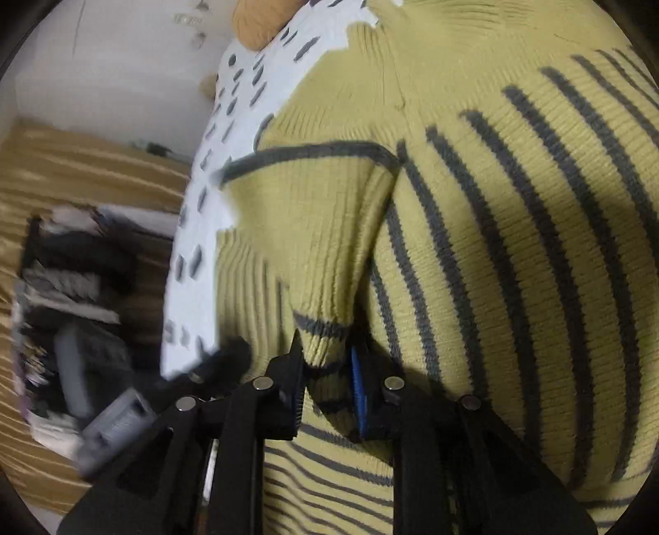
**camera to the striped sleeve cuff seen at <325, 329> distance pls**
Roughly 0.107 m

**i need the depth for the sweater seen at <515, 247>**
Roughly 0.074 m

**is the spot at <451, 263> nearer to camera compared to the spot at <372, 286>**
Yep

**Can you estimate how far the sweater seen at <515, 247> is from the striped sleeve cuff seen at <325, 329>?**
Roughly 0.084 m

